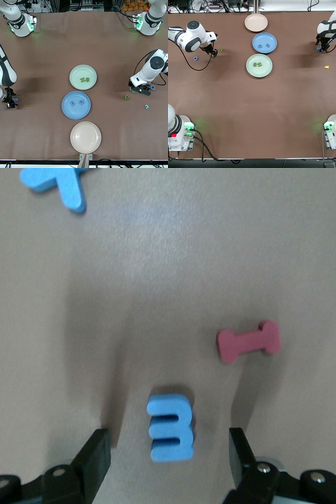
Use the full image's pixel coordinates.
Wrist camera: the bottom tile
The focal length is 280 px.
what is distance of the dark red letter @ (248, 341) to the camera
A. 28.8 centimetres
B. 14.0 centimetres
B. 14.0 centimetres
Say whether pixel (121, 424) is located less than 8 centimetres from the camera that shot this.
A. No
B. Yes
A. No
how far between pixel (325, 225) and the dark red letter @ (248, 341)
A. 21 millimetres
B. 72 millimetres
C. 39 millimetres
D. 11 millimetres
B. 72 millimetres
